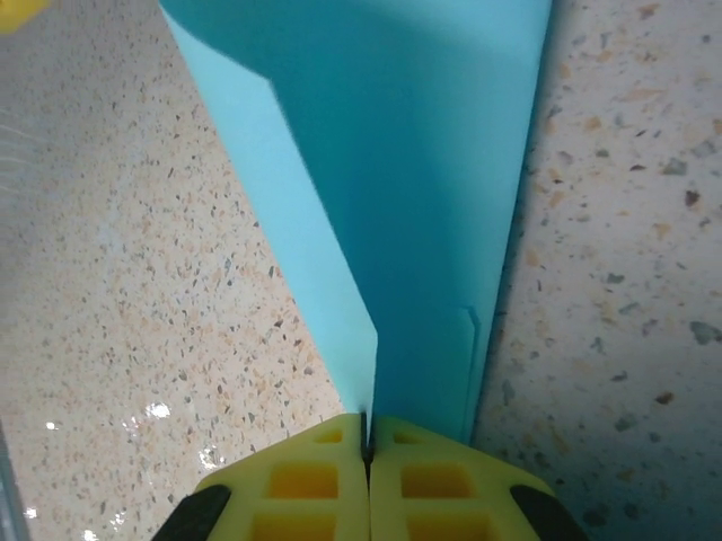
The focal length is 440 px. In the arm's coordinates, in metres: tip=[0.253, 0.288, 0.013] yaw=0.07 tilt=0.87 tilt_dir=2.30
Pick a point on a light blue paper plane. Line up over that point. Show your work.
Light blue paper plane: at (372, 117)
Where the gripper would land: (386, 434)
Offset right in the picture ≈ 0.009 m (as if seen from straight overhead; perspective puts the point's pixel left of the landing spot)
Offset up in the picture ≈ 0.068 m
Picture right, in the arm's axes = (cos(yaw), sin(yaw)) = (cos(0.07), sin(0.07)) = (0.998, 0.070)
Picture up, in the arm's axes = (-sin(yaw), cos(yaw)) = (-0.070, 0.998)
Move = offset right · picture right + offset up · picture up = 0.009 · (0.998, 0.070) + 0.068 · (-0.070, 0.998) = (0.004, 0.068) m
New position = tip + move = (0.253, 0.288) + (0.004, 0.068) = (0.257, 0.356) m
Distance to move = √(0.004² + 0.068²) = 0.068 m
Lined up already (within 0.02 m)? 0.068 ≥ 0.02, so no
